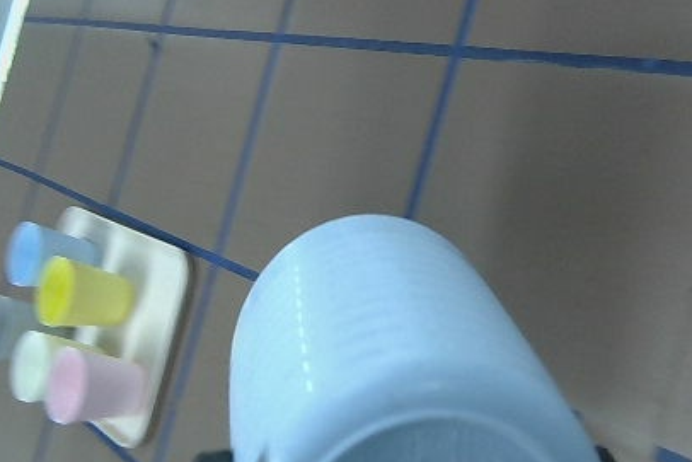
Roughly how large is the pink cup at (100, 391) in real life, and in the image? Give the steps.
Actual size ≈ 9.7 cm
Edges: (47, 382), (141, 399)
Apparent size = √((141 - 47)² + (399 - 382)²) = 96 px
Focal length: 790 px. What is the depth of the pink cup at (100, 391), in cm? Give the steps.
Depth = focal length × actual size / apparent size = 790 × 9.7 / 96 = 79.8 cm
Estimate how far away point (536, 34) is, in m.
0.595
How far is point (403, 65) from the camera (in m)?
0.687
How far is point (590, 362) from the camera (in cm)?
51.3
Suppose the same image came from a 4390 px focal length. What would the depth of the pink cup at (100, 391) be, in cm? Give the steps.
Depth = focal length × actual size / apparent size = 4390 × 9.7 / 96 = 443.6 cm
